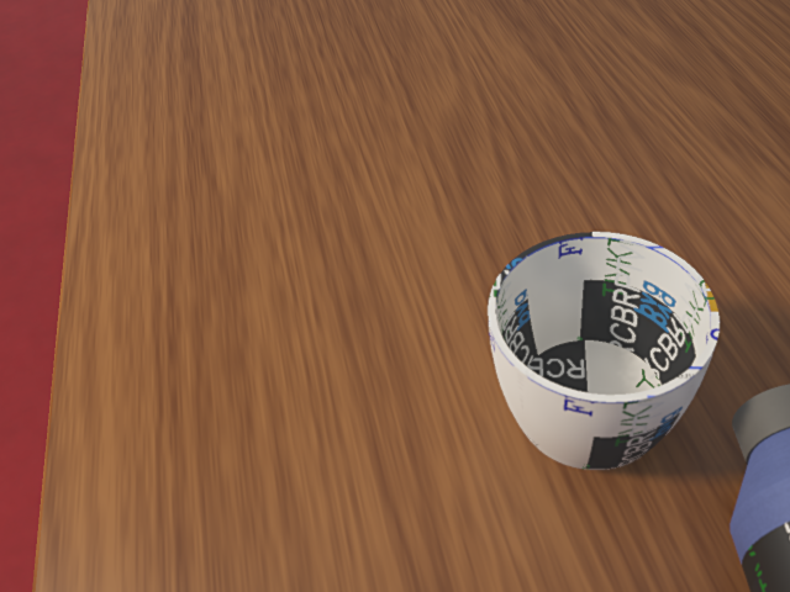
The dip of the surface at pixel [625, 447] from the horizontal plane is 79 deg.
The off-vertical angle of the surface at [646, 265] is 3 deg.
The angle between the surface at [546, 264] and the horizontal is 87 deg.
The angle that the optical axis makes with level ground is 47 deg.
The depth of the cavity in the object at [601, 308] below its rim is 5 centimetres.
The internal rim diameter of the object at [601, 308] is 6 centimetres.
